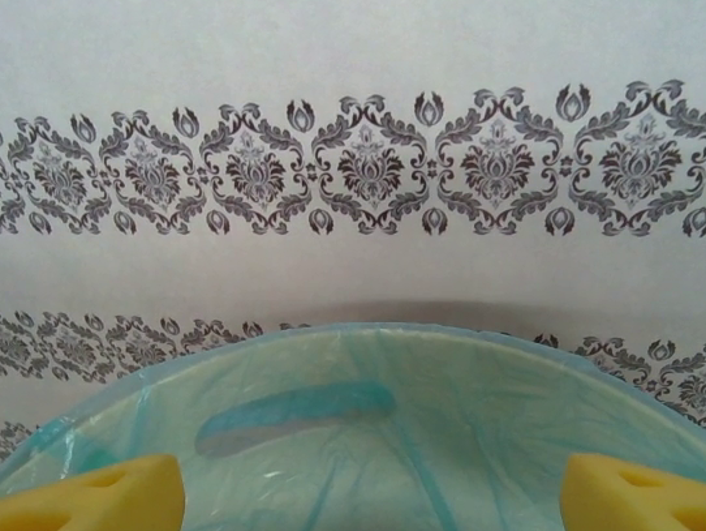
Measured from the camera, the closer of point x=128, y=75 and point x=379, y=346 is point x=379, y=346.
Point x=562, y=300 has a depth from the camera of 10.4 in.
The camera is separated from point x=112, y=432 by 7.4 in.
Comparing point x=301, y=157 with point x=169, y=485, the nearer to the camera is point x=169, y=485.
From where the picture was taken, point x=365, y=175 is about 9.8 in away.
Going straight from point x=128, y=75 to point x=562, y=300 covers 9.5 in.
